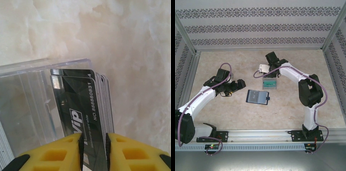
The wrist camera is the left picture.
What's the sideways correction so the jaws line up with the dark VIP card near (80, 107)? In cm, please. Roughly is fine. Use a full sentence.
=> The side-to-side move that centers the gripper on the dark VIP card near (80, 107) is 1 cm left.
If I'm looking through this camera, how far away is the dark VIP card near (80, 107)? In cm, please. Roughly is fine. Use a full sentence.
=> The depth at the dark VIP card near (80, 107) is 10 cm.
